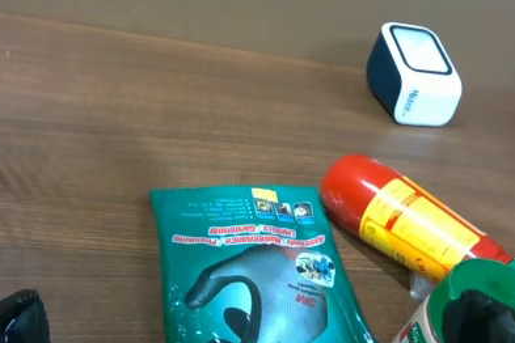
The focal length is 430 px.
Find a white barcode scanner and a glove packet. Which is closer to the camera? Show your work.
White barcode scanner: at (413, 76), depth ≈ 50.6 cm
Glove packet: at (267, 331), depth ≈ 24.8 cm
Comparison: 24.8 < 50.6
Closer: glove packet
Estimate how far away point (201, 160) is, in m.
0.394
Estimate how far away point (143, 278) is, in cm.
28.2
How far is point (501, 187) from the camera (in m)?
0.465
